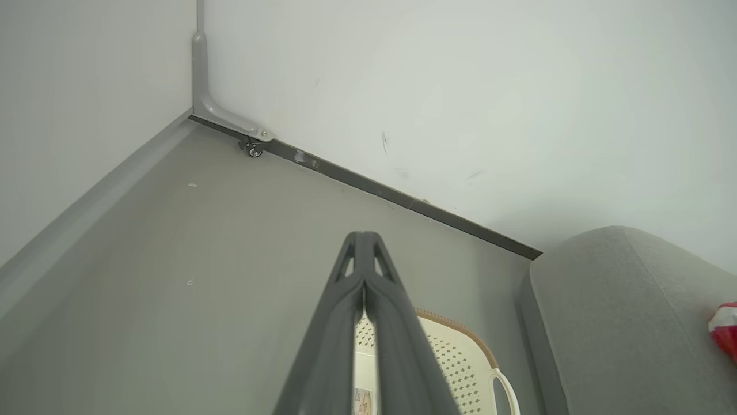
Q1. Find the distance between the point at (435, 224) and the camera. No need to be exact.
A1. About 91 cm.

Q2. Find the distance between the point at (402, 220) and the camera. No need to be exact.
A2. About 86 cm.

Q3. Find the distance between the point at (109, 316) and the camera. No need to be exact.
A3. About 43 cm.

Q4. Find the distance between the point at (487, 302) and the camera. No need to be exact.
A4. About 78 cm.

